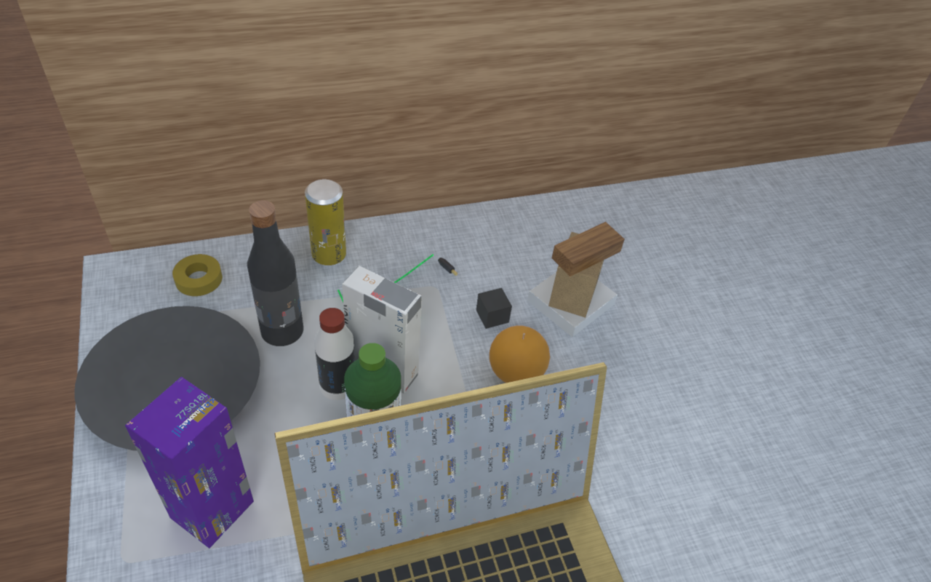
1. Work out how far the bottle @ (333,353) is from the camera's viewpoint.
944 mm
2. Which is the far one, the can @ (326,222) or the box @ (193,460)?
The can
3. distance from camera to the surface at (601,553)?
895 mm
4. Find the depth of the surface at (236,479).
852 mm
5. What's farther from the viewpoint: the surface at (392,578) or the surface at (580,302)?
The surface at (580,302)
